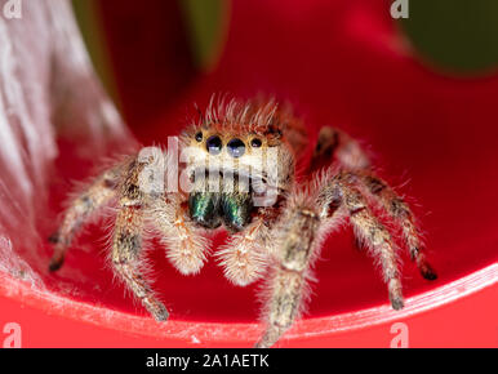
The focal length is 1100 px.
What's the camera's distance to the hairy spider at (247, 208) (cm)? Roughly 4.5 centimetres.
